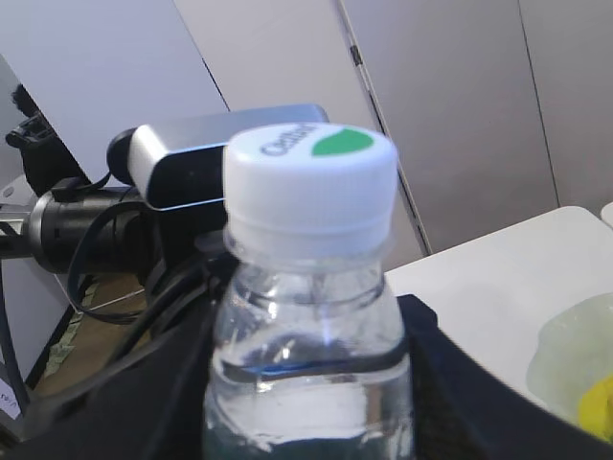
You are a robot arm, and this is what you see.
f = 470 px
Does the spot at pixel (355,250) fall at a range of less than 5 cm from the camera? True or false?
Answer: False
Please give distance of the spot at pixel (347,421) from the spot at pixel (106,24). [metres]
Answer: Approx. 1.190 m
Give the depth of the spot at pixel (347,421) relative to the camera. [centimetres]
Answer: Approx. 8.8 cm
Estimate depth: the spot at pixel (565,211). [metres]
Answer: Approx. 0.761 m
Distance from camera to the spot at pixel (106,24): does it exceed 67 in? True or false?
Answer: False
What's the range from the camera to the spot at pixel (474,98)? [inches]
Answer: Approx. 47.4 in
